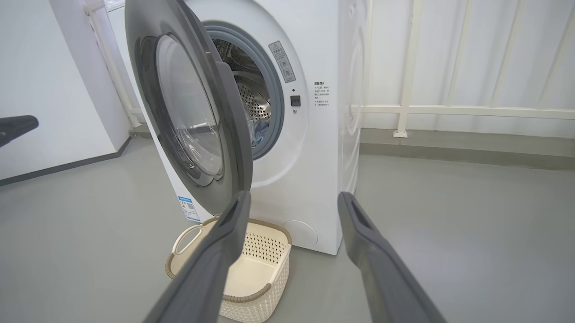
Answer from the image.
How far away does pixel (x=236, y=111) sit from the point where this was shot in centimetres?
Approx. 30 centimetres.
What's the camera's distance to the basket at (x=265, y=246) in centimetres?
Approx. 63 centimetres.
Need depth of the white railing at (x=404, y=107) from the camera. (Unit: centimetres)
Approx. 107 centimetres.
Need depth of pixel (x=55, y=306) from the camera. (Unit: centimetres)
Approx. 58 centimetres.
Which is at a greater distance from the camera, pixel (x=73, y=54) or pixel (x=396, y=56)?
Pixel (x=73, y=54).
